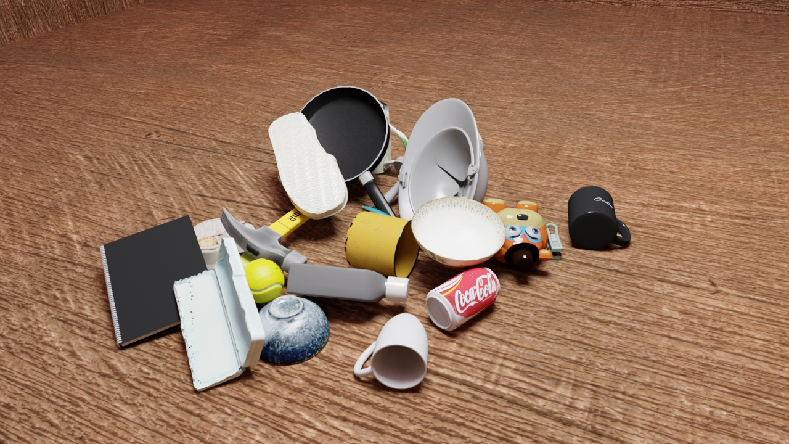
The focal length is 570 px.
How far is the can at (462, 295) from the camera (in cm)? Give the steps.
Opposite edges: (430, 318), (497, 276)
Real size ≈ 11.6 cm
Size in the image = √((497 − 430)² + (318 − 276)²) = 79 px
Depth = focal length × real size / size in the image = 570 × 11.6 / 79 = 83.7 cm
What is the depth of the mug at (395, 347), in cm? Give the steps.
Opposite edges: (402, 313), (402, 389)
Real size ≈ 10.3 cm
Size in the image = 389 − 313 = 76 px
Depth = focal length × real size / size in the image = 570 × 10.3 / 76 = 77.2 cm
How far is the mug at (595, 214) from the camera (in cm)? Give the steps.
Opposite edges: (598, 186), (598, 250)
Real size ≈ 11.1 cm
Size in the image = 250 − 186 = 64 px
Depth = focal length × real size / size in the image = 570 × 11.1 / 64 = 98.9 cm
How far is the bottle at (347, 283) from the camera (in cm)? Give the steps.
Opposite edges: (288, 277), (408, 290)
Real size ≈ 18.2 cm
Size in the image = √((408 − 288)² + (290 − 277)²) = 121 px
Depth = focal length × real size / size in the image = 570 × 18.2 / 121 = 85.7 cm
